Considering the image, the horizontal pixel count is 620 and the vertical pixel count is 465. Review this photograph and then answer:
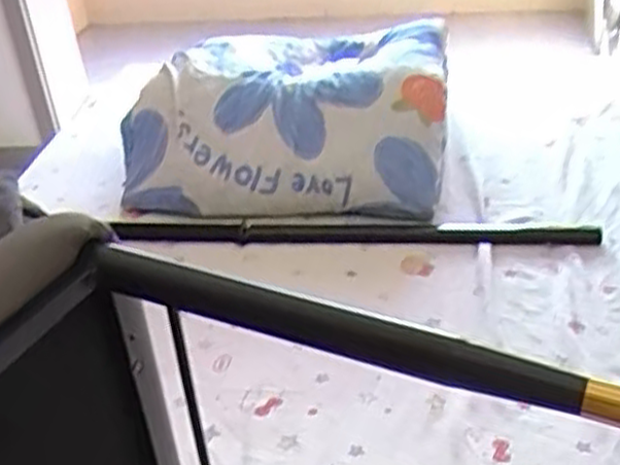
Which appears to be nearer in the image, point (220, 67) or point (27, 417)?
point (27, 417)

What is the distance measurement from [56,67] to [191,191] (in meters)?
1.279

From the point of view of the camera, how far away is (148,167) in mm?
1335

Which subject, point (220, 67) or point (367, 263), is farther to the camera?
point (220, 67)

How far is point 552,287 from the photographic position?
112.3 centimetres

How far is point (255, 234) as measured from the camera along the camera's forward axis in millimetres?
1260

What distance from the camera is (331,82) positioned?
1.337 metres

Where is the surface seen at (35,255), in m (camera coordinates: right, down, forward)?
(-0.170, 0.014, 0.508)

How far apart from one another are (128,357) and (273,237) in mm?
677

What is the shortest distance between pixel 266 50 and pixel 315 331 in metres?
1.122

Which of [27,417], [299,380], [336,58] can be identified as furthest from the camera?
[336,58]

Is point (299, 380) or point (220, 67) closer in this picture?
point (299, 380)

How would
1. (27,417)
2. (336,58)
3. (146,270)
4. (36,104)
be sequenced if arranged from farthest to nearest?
1. (36,104)
2. (336,58)
3. (27,417)
4. (146,270)

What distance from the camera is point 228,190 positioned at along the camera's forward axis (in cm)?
128.2

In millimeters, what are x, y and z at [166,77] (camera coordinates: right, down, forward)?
(-241, -260, 1378)

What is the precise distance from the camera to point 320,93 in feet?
4.321

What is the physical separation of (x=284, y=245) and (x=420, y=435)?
0.433 metres

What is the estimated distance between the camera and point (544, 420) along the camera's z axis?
2.931 ft

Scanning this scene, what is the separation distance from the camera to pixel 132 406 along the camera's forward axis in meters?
0.601

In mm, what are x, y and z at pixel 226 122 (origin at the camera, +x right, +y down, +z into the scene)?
(-138, -180, 1345)

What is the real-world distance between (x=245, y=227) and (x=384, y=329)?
32.37 inches

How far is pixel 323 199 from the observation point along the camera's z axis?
127.4 centimetres

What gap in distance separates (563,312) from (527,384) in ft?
2.189
